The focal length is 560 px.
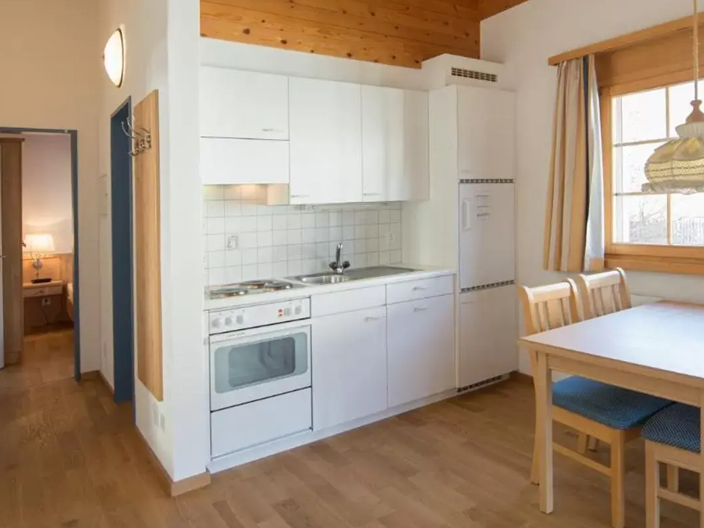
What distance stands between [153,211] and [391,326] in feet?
5.12

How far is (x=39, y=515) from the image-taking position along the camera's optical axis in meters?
2.71

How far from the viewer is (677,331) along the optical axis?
2421mm

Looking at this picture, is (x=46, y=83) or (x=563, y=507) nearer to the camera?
(x=563, y=507)

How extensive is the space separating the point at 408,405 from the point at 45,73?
3.75 m

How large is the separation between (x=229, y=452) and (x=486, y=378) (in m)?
1.92

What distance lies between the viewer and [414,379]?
367 cm

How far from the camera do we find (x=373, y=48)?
12.9ft

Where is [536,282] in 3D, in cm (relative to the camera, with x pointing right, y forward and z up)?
(136, 400, -13)

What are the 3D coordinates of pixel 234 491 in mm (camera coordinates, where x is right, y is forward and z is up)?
(-555, 2827, -1092)

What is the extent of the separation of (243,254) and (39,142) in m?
4.33

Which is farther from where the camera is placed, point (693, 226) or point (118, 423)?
point (118, 423)

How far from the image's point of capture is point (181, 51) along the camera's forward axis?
8.69 feet

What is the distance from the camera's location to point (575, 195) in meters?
3.53

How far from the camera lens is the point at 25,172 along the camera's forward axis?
21.5ft

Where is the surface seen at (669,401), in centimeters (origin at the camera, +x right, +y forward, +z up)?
(141, 240, -60)

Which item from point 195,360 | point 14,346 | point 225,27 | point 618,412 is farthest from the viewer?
point 14,346

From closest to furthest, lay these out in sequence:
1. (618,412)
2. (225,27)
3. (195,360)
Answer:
1. (618,412)
2. (195,360)
3. (225,27)

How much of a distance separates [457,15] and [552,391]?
3144 mm

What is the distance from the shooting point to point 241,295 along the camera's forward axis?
3.12 metres

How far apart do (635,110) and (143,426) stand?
11.9 ft

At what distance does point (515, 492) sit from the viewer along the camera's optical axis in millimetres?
2647

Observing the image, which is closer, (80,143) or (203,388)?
(203,388)
